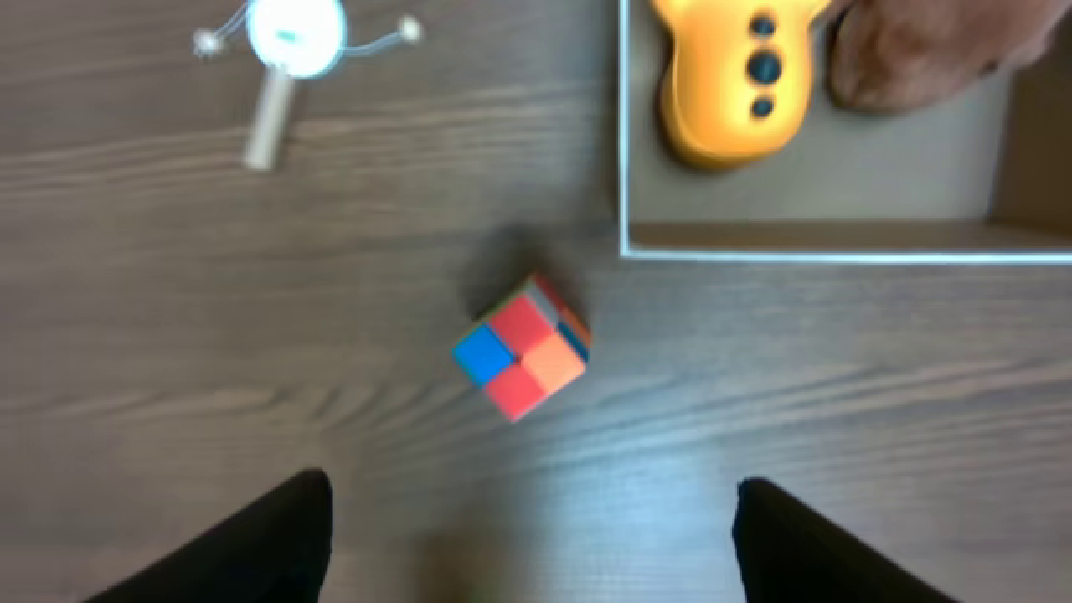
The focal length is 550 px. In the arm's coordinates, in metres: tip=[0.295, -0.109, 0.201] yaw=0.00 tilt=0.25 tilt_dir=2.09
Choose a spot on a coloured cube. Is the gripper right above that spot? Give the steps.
Coloured cube: pixel (523, 352)
Going straight down, the gripper lands at: (585, 272)
Gap right in the picture ≈ -0.027 m
Gap up in the picture ≈ -0.032 m
Picture right, in the arm's axes = (cos(yaw), sin(yaw)) = (cos(0.00), sin(0.00)) = (1.000, 0.000)
Picture up, in the arm's axes = (-sin(yaw), cos(yaw)) = (0.000, 1.000)
Move = gap right × picture right + gap up × picture up = -0.027 × (1.000, 0.000) + (-0.032) × (0.000, 1.000) = (-0.027, -0.032) m
New position = tip + move = (0.295, -0.109) + (-0.027, -0.032) = (0.268, -0.141) m
Distance to move = √((-0.027)² + (-0.032)²) = 0.042 m
Lined up (within 0.02 m)? 0.042 ≥ 0.02, so no
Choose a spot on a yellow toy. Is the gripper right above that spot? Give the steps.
Yellow toy: pixel (739, 76)
Going straight down, the gripper lands at: (585, 272)
Gap right in the picture ≈ 0.060 m
Gap up in the picture ≈ 0.091 m
Picture right, in the arm's axes = (cos(yaw), sin(yaw)) = (cos(0.00), sin(0.00)) = (1.000, 0.000)
Picture up, in the arm's axes = (-sin(yaw), cos(yaw)) = (0.000, 1.000)
Move = gap right × picture right + gap up × picture up = 0.060 × (1.000, 0.000) + 0.091 × (0.000, 1.000) = (0.060, 0.091) m
New position = tip + move = (0.295, -0.109) + (0.060, 0.091) = (0.355, -0.018) m
Distance to move = √(0.060² + 0.091²) = 0.109 m
Lined up (within 0.02 m)? 0.109 ≥ 0.02, so no
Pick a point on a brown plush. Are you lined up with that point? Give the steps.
Brown plush: pixel (917, 47)
Going straight down, the gripper lands at: (585, 272)
Gap right in the picture ≈ 0.127 m
Gap up in the picture ≈ 0.103 m
Picture right, in the arm's axes = (cos(yaw), sin(yaw)) = (cos(0.00), sin(0.00)) = (1.000, 0.000)
Picture up, in the arm's axes = (-sin(yaw), cos(yaw)) = (0.000, 1.000)
Move = gap right × picture right + gap up × picture up = 0.127 × (1.000, 0.000) + 0.103 × (0.000, 1.000) = (0.127, 0.103) m
New position = tip + move = (0.295, -0.109) + (0.127, 0.103) = (0.422, -0.006) m
Distance to move = √(0.127² + 0.103²) = 0.164 m
Lined up (within 0.02 m)? 0.164 ≥ 0.02, so no
